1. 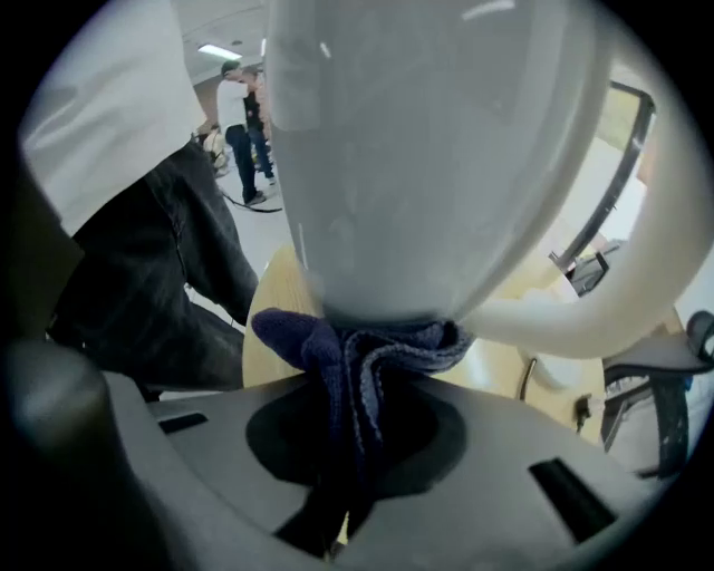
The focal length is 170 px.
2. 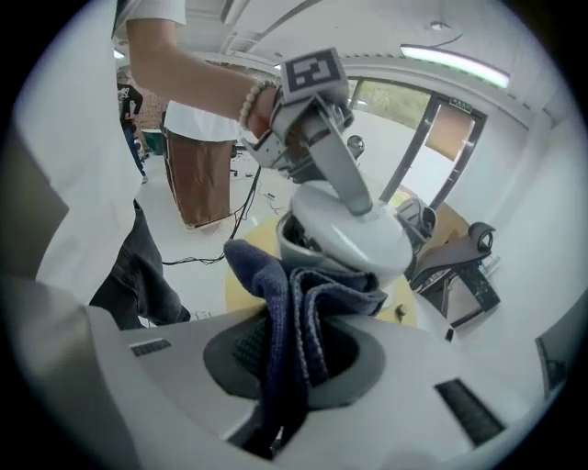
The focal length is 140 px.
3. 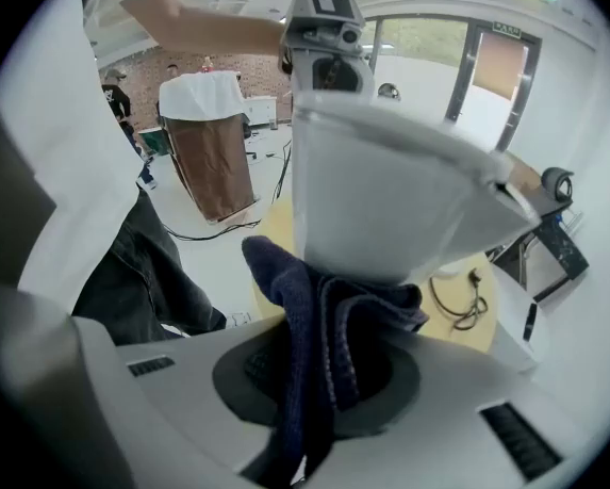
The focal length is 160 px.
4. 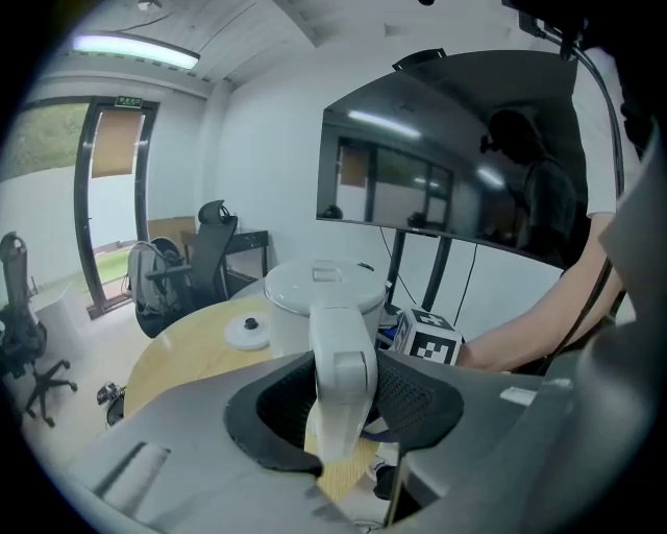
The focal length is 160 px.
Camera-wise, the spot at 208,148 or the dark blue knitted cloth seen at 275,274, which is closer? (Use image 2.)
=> dark blue knitted cloth seen at 275,274
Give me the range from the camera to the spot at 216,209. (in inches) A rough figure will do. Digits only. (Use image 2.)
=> 40
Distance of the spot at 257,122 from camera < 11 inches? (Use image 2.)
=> Yes.
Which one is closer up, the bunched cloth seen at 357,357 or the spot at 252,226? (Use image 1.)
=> bunched cloth seen at 357,357
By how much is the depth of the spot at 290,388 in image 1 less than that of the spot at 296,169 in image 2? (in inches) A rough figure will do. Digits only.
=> 4
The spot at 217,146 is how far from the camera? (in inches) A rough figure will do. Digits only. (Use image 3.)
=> 30
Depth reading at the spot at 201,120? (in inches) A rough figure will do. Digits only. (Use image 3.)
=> 24
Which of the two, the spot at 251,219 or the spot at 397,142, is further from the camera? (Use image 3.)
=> spot at 251,219
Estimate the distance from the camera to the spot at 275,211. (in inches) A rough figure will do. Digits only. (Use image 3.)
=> 14
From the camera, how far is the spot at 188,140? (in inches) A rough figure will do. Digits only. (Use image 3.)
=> 26
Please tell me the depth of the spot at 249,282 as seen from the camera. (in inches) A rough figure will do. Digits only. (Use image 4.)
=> 55
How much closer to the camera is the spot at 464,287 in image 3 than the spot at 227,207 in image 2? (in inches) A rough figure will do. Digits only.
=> 34
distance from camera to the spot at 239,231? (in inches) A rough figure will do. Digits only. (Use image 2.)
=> 51
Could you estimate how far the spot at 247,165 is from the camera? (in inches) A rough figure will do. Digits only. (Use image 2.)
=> 103
